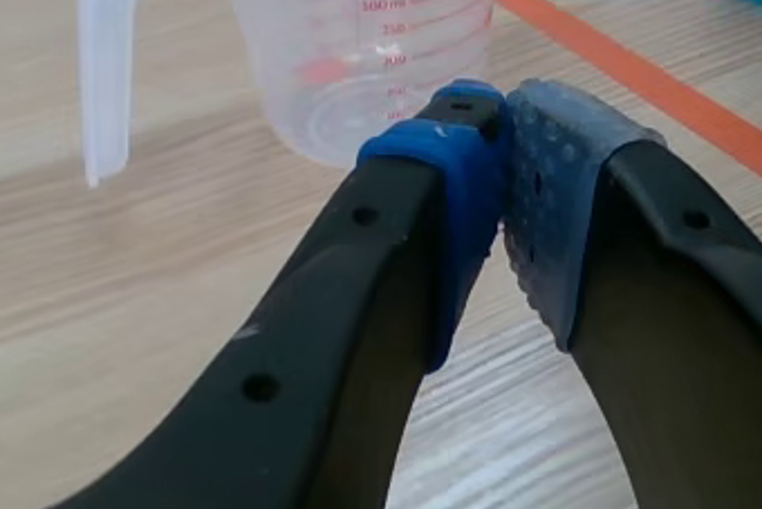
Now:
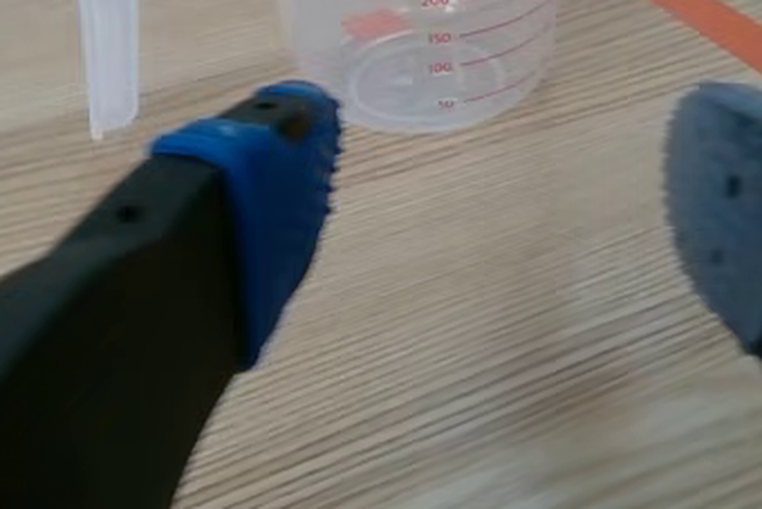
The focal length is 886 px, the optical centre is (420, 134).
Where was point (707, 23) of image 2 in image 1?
[608, 63]
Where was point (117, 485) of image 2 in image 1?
on the gripper
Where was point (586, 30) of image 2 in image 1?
[507, 72]
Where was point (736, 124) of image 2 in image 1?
moved
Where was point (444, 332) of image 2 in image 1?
hidden
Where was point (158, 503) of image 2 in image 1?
on the gripper
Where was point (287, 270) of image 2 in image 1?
on the gripper
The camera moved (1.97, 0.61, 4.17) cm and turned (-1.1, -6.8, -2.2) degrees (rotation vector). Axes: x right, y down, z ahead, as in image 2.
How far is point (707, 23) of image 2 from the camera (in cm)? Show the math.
Same point in image 1: (608, 63)
Lens distortion: small
Corrected for the turn = (608, 63) rotated by (1.1, 6.8, 2.2) degrees = (725, 53)
Shift in y = 53 - 23 = 30 px
Pixels from centre = 53 - 134 = -81 px
Depth = (focal length · move down - pixels from centre · move ahead) / shift = (886 · 0.61 - (-81) · 4.17) / 30 = (540.46 - (-337.77)) / 30 = 878.23 / 30 = 29.3 cm
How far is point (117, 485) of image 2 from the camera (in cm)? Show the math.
Same point in image 1: it moves with the camera, so can't triangulate
Estimated depth ≈ 9.0 cm
